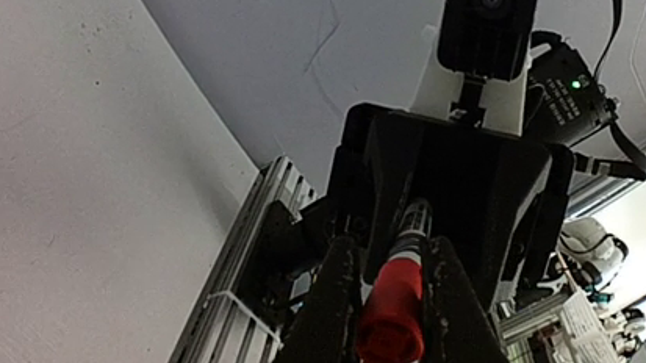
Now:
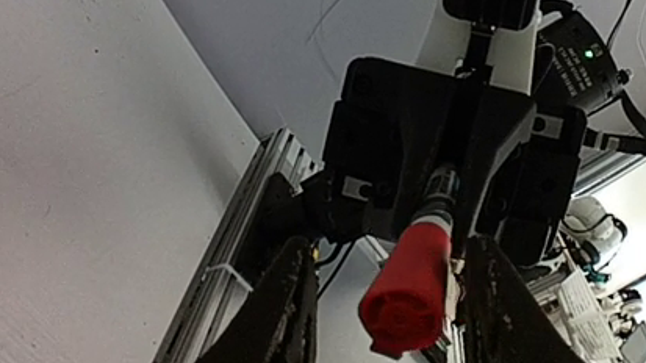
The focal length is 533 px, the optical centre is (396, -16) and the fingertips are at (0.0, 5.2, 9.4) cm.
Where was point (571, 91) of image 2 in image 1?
[560, 120]
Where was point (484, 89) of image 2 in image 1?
[476, 132]
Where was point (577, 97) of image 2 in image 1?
[566, 126]
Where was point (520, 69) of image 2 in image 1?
[511, 112]
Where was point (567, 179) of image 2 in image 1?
[554, 206]
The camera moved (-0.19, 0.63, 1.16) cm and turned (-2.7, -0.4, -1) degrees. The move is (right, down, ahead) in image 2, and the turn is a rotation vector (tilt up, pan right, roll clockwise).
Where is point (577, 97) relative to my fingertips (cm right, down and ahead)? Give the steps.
In image 1: (566, 126)
Lens distortion: large, but it has little effect on this depth
Corrected for the turn = (566, 126) rotated by (2.7, 0.4, 1) degrees = (566, 103)
Shift in x = 566 - 577 = -11 px
Pixels from centre = 566 - 396 = 170 px
Depth = (focal length × move right - pixels from centre × move ahead) / shift = (533 × (-0.19) - 170 × 1.16) / (-11) = (-101.27 - 197.2) / (-11) = -298.47 / (-11) = 27.1 cm
Right of the camera ≈ 9.8 cm
Down from the camera ≈ 6.1 cm
Offset = (right, down, depth) - fingertips = (9.8, 6.1, 27.1) - (0.0, 5.2, 9.4) = (9.8, 0.9, 17.7) cm
Between the fingers? no
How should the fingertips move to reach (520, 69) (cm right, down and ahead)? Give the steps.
In image 1: (511, 112)
Lens distortion: too large to triangulate
Depth ≈ 21.5 cm
Right of the camera = (x - centre x) × depth / focal length = (520 - 396) × 21.5 / 533 = 5.0 cm
Down from the camera = (y - centre y) × depth / focal length = (69 - (-16)) × 21.5 / 533 = 3.4 cm
Offset = (right, down, depth) - fingertips = (5.0, 3.4, 21.5) - (0.0, 5.2, 9.4) = (5.0, -1.8, 12.1) cm
Between the fingers? no
